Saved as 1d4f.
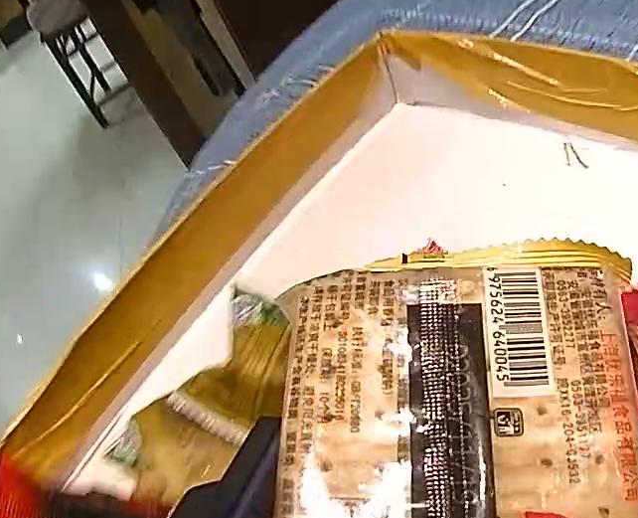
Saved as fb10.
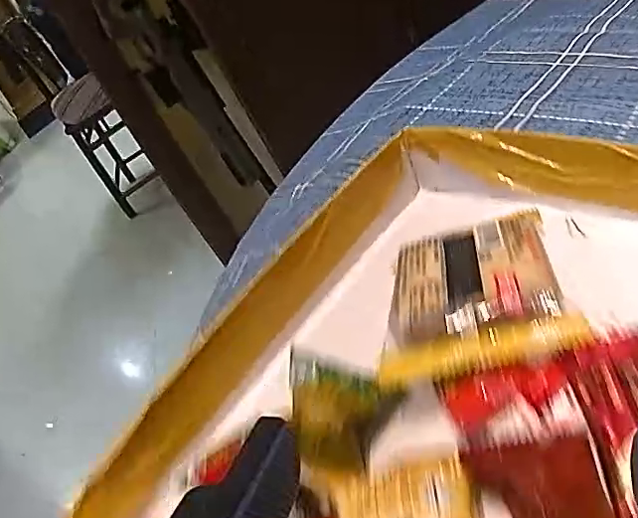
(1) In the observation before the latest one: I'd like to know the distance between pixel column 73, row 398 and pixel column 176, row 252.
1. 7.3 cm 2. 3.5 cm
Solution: 1
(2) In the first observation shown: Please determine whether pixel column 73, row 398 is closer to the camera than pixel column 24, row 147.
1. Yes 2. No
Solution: 1
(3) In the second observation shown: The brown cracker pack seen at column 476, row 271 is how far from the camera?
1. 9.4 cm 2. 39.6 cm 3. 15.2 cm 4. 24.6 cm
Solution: 4
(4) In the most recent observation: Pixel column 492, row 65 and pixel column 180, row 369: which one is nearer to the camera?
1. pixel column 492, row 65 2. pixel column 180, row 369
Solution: 2
